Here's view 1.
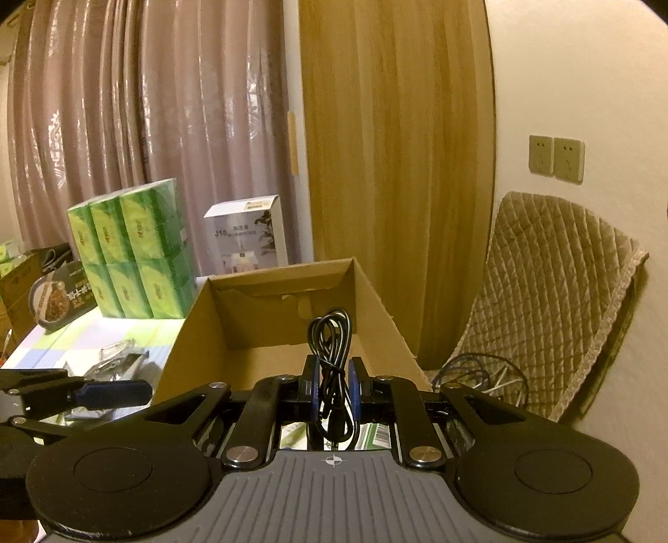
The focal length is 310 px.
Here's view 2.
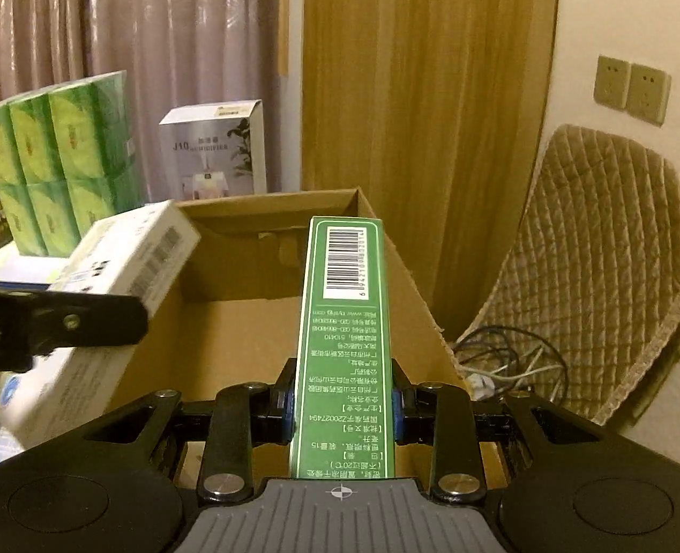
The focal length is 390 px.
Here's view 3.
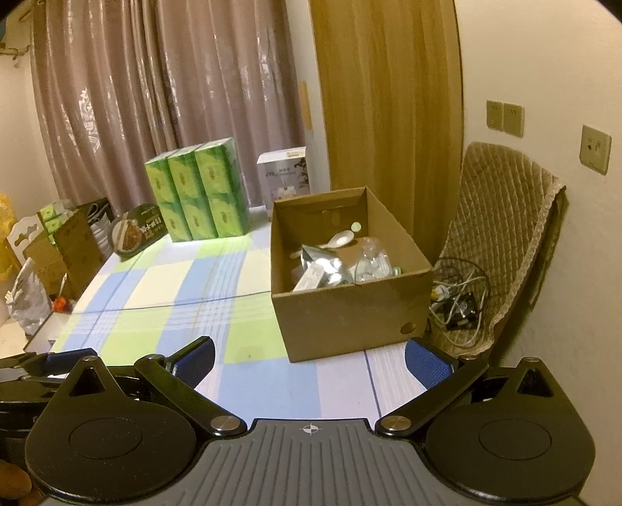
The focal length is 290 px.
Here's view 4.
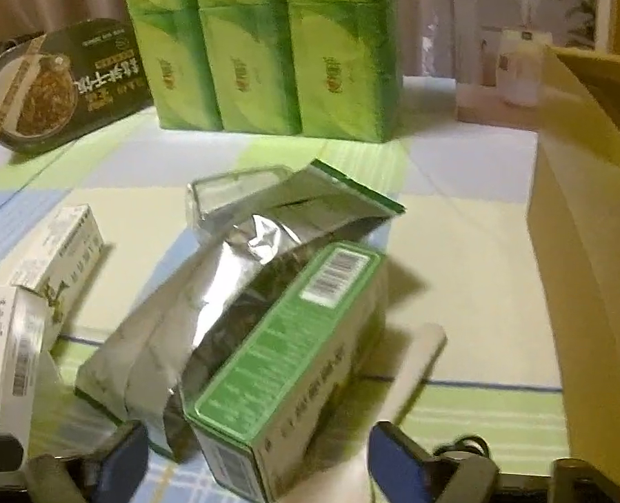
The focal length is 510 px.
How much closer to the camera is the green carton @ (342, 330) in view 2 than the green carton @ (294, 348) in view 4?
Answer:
3.0 inches
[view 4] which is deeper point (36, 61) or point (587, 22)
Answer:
Point (36, 61)
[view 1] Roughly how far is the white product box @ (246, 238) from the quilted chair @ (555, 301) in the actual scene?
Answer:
About 24.1 inches
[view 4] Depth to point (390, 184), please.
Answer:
About 15.6 inches
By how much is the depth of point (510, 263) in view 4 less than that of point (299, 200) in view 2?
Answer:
3.5 inches
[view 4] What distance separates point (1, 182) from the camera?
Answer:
About 18.7 inches
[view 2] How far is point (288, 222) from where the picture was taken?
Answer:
About 16.2 inches
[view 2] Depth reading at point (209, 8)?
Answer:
About 44.4 inches
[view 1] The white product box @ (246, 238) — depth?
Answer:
About 22.1 inches
